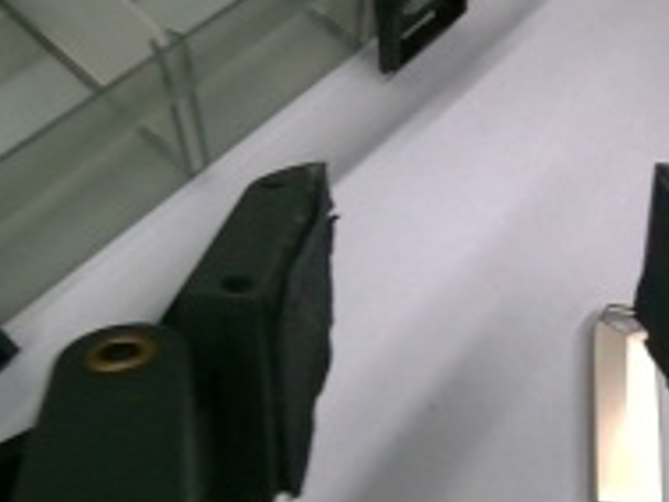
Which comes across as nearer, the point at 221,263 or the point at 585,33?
the point at 221,263

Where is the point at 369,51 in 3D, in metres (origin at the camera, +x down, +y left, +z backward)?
(-0.047, -0.009, -0.179)

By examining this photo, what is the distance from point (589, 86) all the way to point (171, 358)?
0.140 m

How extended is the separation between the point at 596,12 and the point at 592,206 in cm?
5.8

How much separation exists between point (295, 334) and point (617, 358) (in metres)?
0.087

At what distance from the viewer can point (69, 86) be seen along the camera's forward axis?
171 millimetres

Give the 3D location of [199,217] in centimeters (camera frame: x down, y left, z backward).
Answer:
(-0.7, 2.6, -16.0)

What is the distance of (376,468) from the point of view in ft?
0.456

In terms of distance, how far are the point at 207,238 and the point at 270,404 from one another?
0.280 feet

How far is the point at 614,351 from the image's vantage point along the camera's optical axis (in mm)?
145

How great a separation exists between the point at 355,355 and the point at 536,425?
0.037m

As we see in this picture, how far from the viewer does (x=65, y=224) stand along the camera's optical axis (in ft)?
0.456

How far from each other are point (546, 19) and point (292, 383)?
0.140m

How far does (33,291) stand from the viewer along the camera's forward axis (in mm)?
148

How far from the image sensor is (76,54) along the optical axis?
0.542 ft

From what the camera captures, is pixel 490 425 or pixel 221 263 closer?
pixel 221 263

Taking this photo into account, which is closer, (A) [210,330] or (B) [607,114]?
(A) [210,330]

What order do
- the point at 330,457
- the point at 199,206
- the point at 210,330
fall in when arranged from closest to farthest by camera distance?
the point at 210,330
the point at 330,457
the point at 199,206

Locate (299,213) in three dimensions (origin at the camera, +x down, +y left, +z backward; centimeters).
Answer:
(-0.4, 0.4, -9.0)

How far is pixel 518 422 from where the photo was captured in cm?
14.2

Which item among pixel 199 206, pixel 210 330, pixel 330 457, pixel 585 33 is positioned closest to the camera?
pixel 210 330

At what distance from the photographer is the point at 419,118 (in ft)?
0.564

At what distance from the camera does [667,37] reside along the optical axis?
0.185 metres
